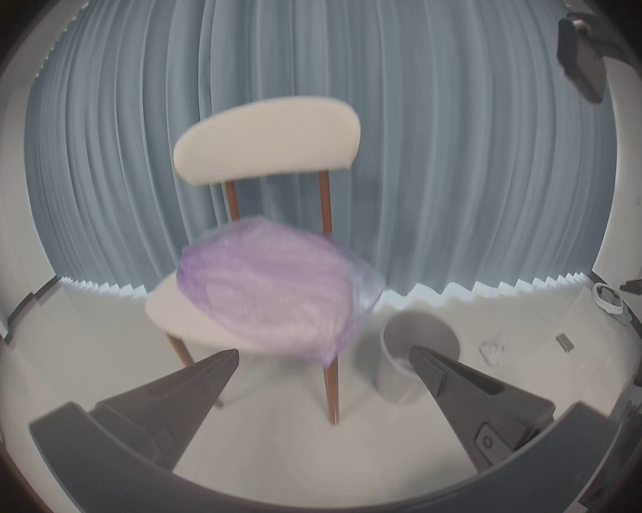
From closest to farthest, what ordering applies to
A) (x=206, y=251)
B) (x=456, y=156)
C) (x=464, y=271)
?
(x=206, y=251) < (x=456, y=156) < (x=464, y=271)

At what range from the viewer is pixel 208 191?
659mm

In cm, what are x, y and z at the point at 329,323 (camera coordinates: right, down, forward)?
(1.1, 9.0, 23.8)

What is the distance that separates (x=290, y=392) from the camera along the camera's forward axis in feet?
1.688

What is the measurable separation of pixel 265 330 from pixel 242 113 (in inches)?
19.42

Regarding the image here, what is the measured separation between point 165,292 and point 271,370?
48.0 cm

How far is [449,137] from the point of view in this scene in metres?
0.544

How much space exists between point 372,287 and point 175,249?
921 mm

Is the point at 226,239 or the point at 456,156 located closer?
the point at 226,239

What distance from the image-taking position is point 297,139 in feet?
1.270

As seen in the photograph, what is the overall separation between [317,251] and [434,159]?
553 millimetres

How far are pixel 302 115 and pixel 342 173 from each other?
0.311m

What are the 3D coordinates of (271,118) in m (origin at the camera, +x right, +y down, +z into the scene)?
(-0.116, -0.329, 0.366)

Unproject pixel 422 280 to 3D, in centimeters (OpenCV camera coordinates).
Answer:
(54.4, 12.9, 90.2)

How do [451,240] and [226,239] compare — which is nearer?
[226,239]

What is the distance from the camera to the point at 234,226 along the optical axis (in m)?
0.382

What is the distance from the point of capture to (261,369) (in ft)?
1.933

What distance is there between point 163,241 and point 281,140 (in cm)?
81.5

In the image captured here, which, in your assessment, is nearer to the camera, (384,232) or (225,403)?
(225,403)

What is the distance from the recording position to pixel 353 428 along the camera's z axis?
405mm

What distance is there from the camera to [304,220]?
76.7 cm

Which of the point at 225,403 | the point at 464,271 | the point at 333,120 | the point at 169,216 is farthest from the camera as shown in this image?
the point at 464,271

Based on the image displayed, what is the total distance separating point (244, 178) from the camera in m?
0.467
